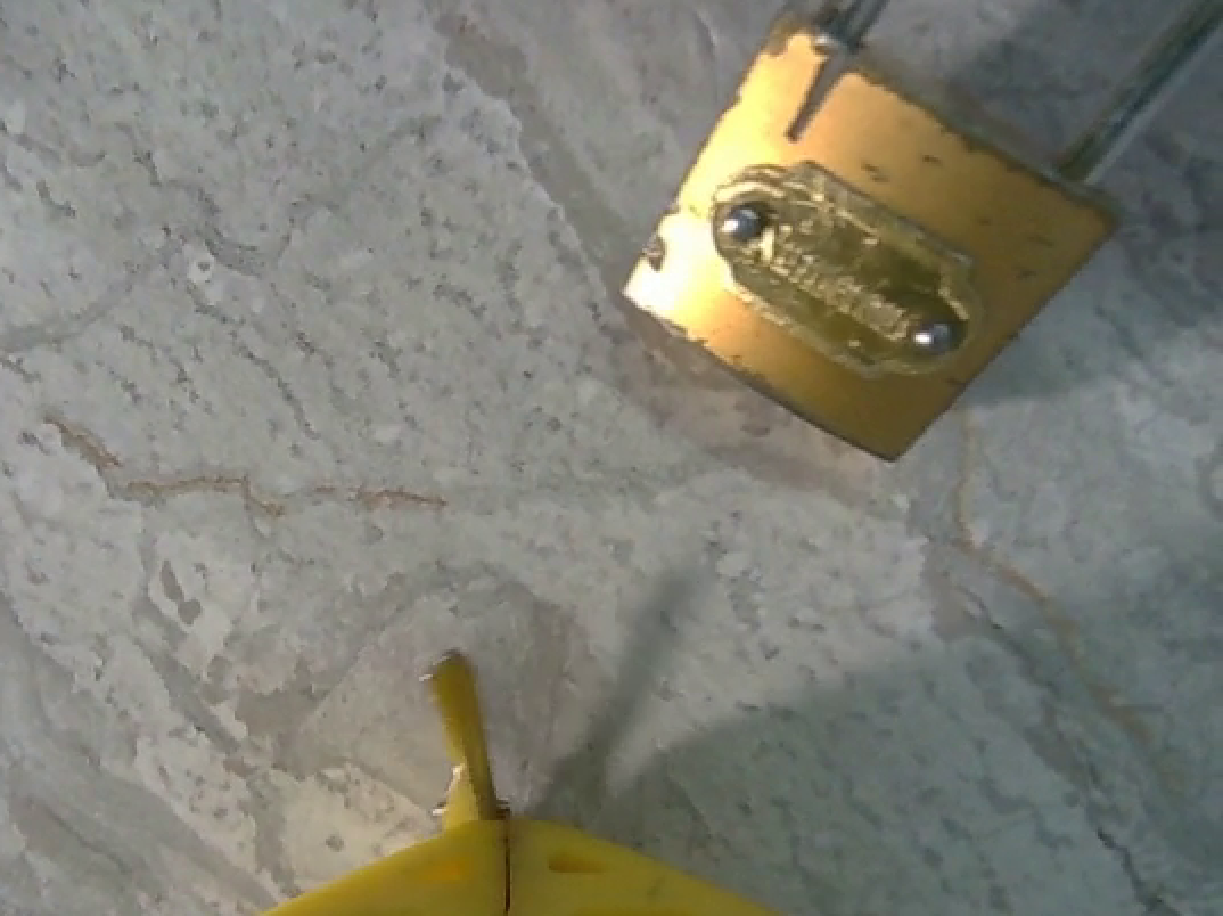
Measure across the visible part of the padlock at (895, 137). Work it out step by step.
Physical size ~ 2.9 cm
Endpoints: (756, 58), (1092, 250)
Apparent size = sqrt((1092 - 756)**2 + (250 - 58)**2) = 387 px
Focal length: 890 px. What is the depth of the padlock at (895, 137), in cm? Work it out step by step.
Distance from the camera = focal length * physical size / apparent size = 890 * 2.9 / 387 = 6.7 cm
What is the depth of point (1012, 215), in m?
0.07
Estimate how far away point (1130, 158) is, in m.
0.08
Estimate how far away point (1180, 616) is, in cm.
8.5
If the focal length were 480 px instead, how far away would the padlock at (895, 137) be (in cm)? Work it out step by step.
Distance from the camera = focal length * physical size / apparent size = 480 * 2.9 / 387 = 3.6 cm
